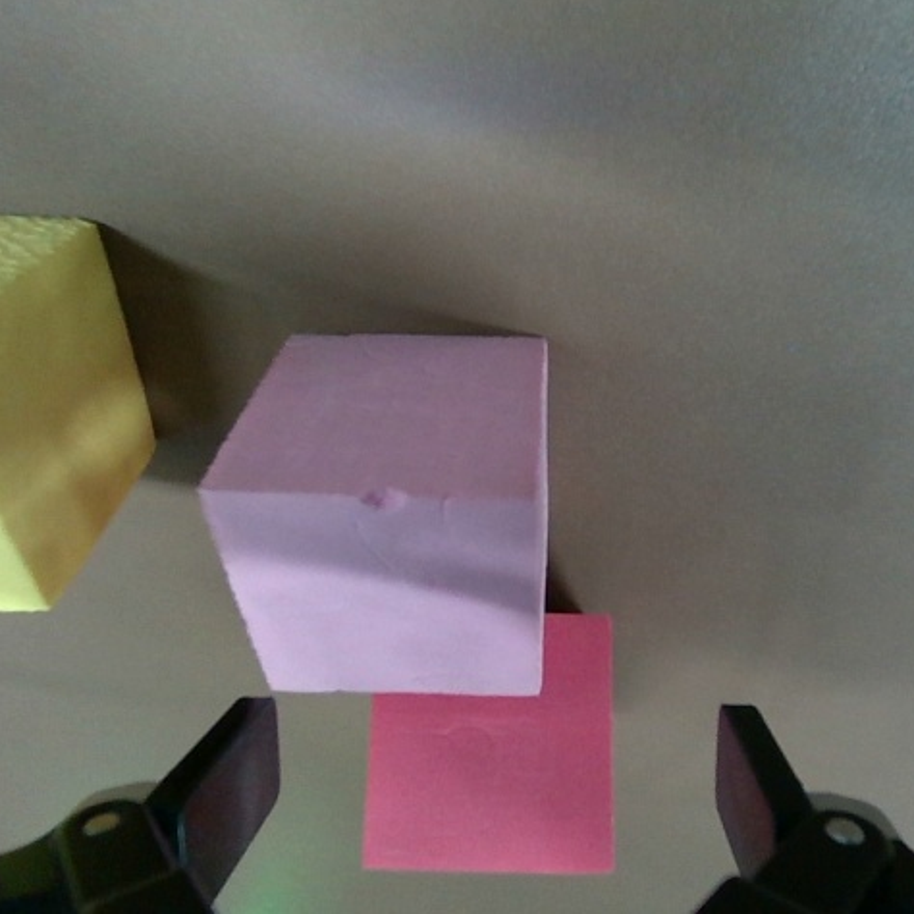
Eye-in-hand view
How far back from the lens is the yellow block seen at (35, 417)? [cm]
14.6 centimeters
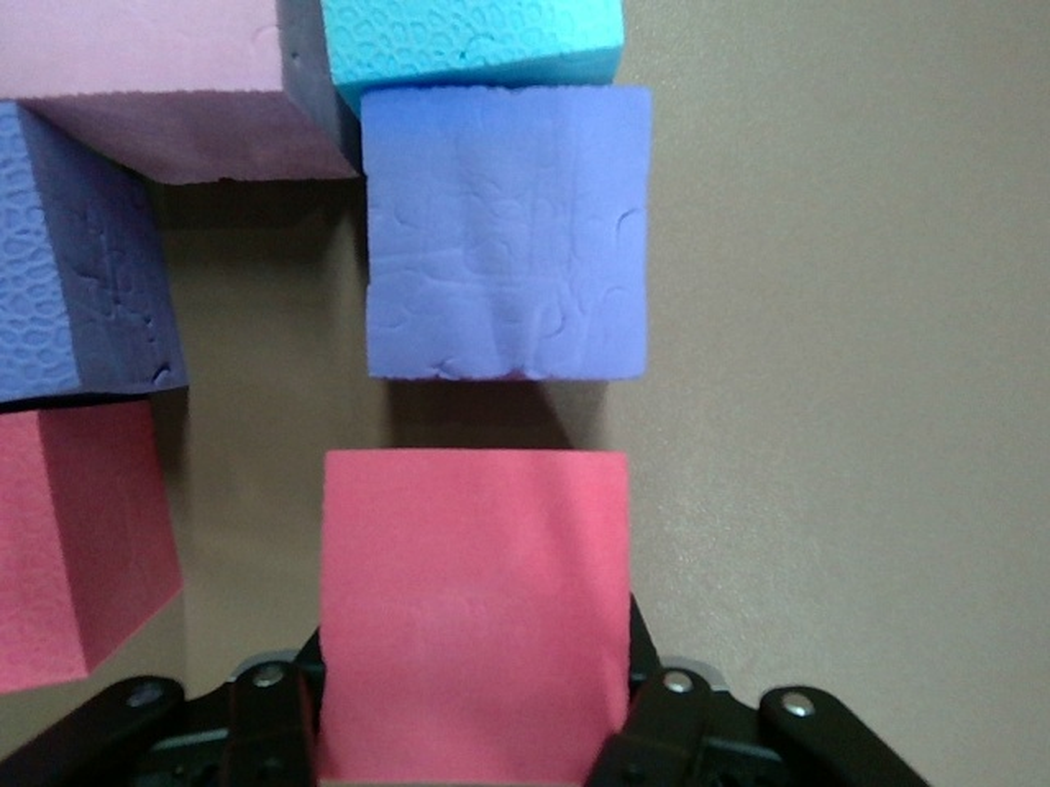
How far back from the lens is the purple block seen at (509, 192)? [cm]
13.0 centimeters
